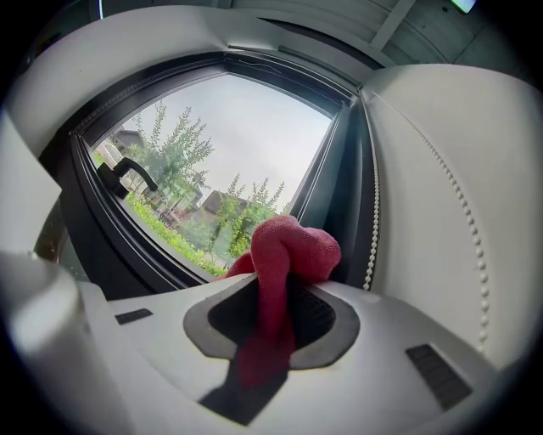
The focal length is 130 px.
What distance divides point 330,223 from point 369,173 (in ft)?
0.30

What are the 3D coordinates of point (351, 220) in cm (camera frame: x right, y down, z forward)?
(8.5, 0.7, 12.7)

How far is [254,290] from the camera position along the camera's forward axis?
0.277ft

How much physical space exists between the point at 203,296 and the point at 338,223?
0.14 metres

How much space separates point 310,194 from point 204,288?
0.15 metres

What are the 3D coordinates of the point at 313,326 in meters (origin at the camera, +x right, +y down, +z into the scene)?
(0.026, 0.073, 0.066)

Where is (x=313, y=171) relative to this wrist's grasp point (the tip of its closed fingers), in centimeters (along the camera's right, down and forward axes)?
(7.7, -12.9, 10.8)

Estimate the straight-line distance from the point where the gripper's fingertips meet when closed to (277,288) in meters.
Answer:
0.02

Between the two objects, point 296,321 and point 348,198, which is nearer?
point 296,321

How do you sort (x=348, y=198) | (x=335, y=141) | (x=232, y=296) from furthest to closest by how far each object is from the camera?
(x=335, y=141) → (x=348, y=198) → (x=232, y=296)

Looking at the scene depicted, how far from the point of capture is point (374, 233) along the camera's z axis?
0.345ft

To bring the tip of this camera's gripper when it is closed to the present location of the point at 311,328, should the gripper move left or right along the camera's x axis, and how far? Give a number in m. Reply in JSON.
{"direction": "right", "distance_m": 0.032}

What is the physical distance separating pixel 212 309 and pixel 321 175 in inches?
7.53

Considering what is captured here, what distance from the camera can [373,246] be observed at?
0.10 m

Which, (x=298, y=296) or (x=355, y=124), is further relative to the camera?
(x=355, y=124)

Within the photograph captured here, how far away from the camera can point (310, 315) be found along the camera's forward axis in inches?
2.74

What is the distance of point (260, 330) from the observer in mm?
81

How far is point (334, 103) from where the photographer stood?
414 mm

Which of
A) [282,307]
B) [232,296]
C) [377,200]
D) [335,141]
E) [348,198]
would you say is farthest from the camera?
[335,141]

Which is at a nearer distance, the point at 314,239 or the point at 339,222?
the point at 314,239

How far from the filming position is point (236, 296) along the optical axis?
68mm

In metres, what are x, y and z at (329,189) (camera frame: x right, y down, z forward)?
(0.078, -0.035, 0.170)

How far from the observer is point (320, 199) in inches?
6.29

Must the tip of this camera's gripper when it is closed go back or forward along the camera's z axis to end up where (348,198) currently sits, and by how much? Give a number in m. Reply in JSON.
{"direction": "forward", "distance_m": 0.042}

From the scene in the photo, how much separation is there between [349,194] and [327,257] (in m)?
0.10

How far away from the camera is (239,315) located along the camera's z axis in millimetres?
70
